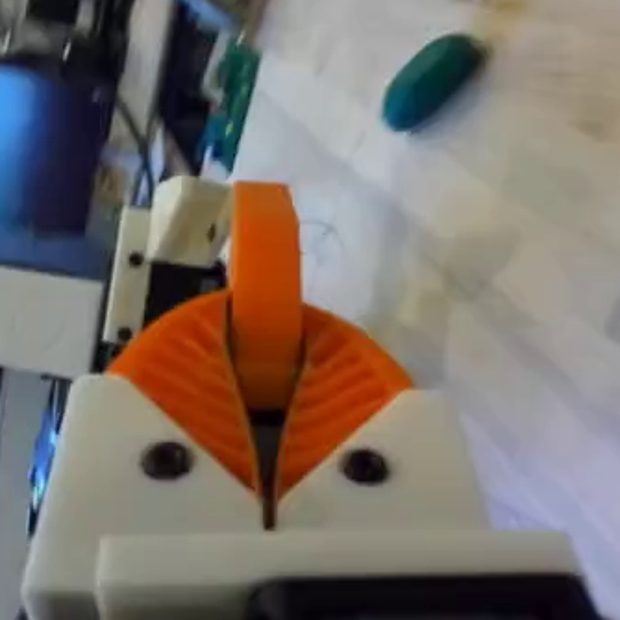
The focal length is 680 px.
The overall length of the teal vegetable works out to 8 cm.
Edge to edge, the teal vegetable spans 4 cm.
